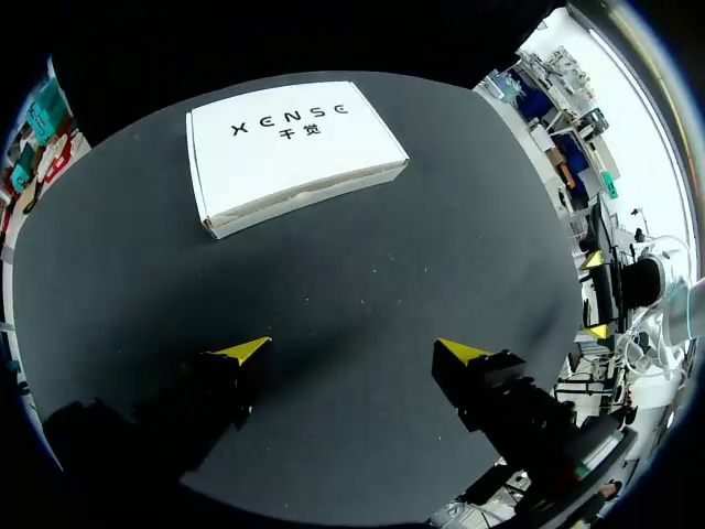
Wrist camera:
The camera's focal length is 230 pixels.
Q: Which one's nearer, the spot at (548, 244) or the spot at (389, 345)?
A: spot at (389, 345)
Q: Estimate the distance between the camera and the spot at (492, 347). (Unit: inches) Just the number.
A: 9.6
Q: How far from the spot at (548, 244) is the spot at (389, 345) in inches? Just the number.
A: 16.0
